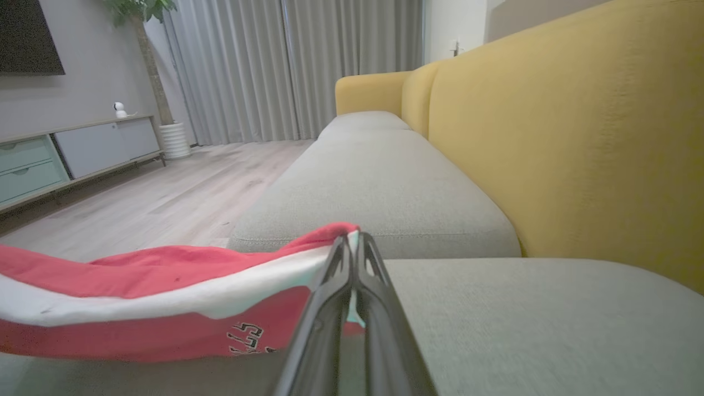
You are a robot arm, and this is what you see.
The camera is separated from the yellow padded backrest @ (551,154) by 43 centimetres.
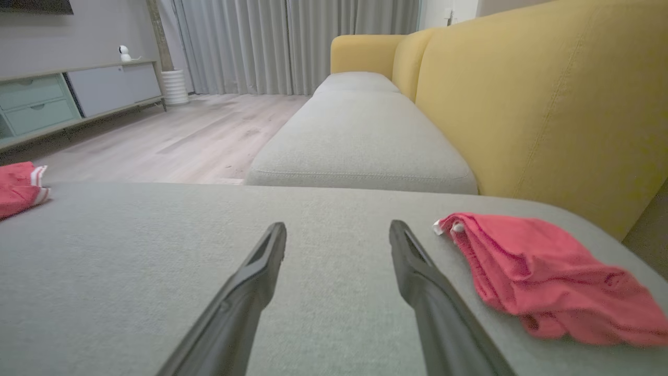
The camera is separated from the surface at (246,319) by 7 centimetres.
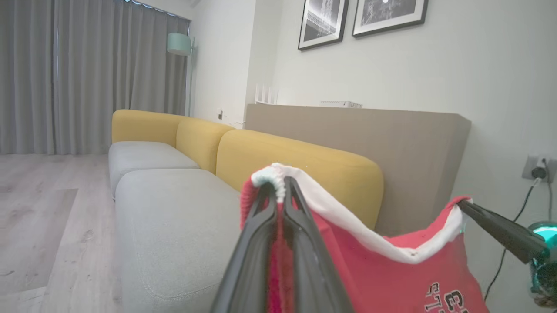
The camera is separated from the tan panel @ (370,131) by 98 centimetres.
